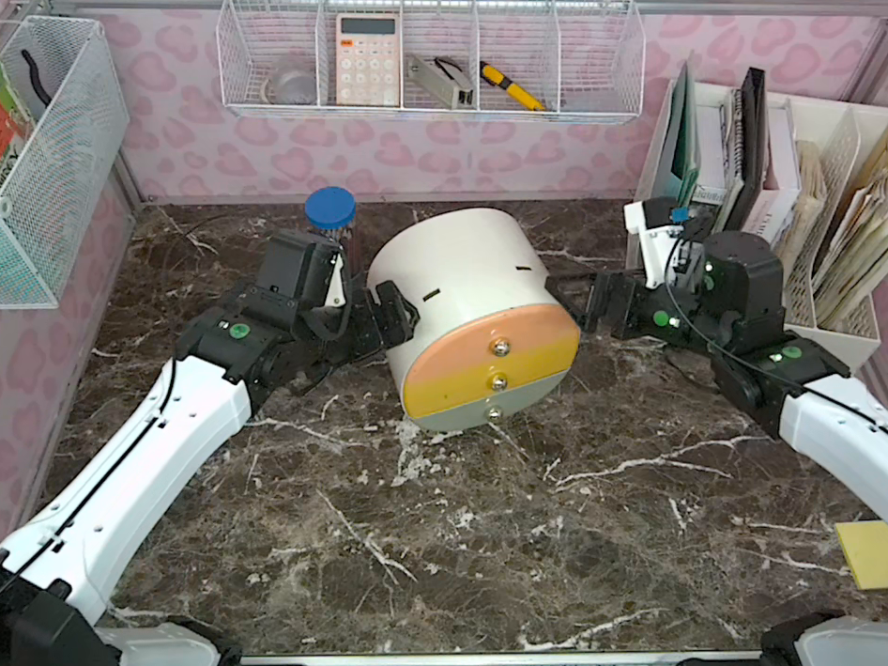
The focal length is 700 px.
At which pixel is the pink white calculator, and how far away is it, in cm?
(366, 45), 96.6 cm
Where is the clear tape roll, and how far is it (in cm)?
(298, 87), 99.8 cm
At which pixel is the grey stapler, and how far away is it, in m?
(437, 76), 1.022 m
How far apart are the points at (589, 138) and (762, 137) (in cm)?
35.1
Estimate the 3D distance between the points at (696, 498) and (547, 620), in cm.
24.7
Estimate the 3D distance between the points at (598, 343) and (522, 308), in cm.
31.9
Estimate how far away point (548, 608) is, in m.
0.811
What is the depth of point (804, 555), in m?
0.846
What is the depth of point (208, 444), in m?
0.516
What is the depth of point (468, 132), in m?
1.175
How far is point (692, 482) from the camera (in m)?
0.908
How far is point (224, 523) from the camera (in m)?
0.881
